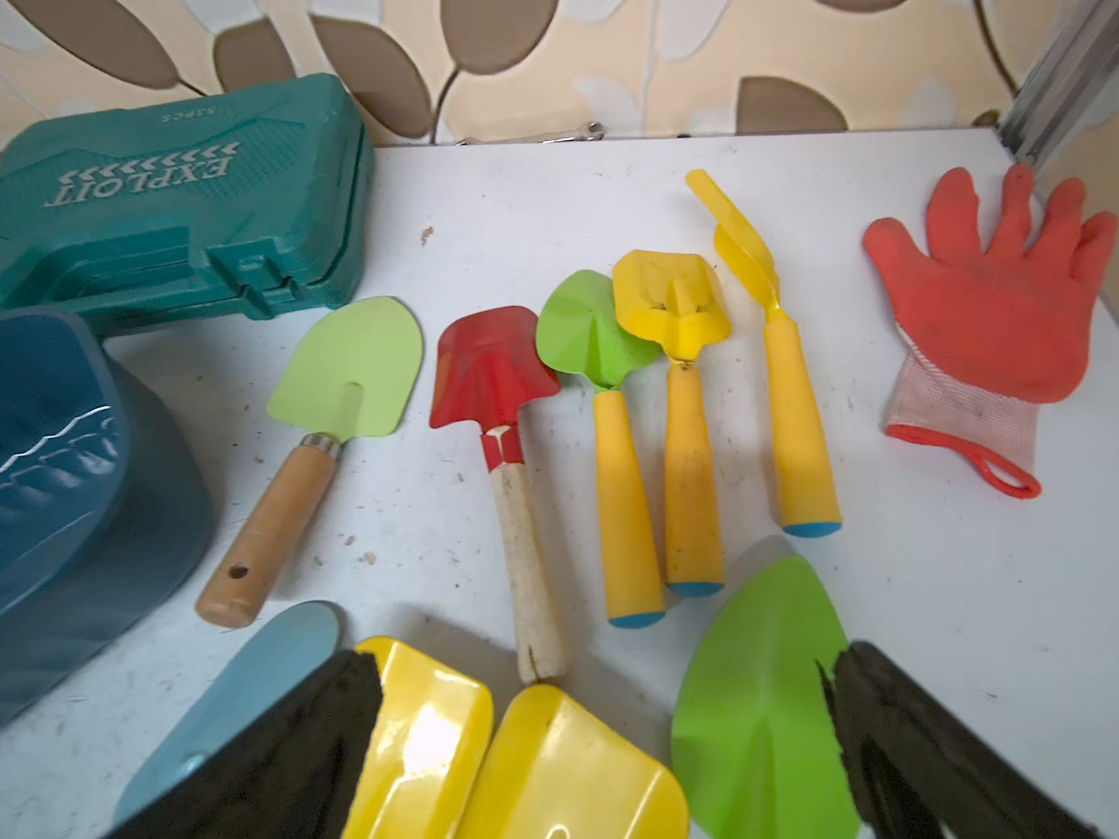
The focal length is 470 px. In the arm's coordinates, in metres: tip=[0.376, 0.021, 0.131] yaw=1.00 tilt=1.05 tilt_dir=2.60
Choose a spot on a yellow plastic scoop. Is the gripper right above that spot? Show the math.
Yellow plastic scoop: at (808, 502)
Going straight down, the gripper lands at: (610, 712)
Error right in the picture: about 0.089 m
Error up in the picture: about 0.074 m
Picture right, in the arm's axes = (cos(yaw), sin(yaw)) = (cos(1.00), sin(1.00)) = (0.540, 0.841)
Picture up, in the arm's axes = (-sin(yaw), cos(yaw)) = (-0.841, 0.540)
Move = error right * picture right + error up * picture up = 0.089 * (0.540, 0.841) + 0.074 * (-0.841, 0.540) = (-0.014, 0.115) m
Target = tip + move = (0.376, 0.021) + (-0.014, 0.115) = (0.362, 0.136) m
Distance to move = sqrt((-0.014)^2 + 0.115^2) = 0.116 m
Lined up (within 0.02 m)? 0.116 >= 0.02, so no
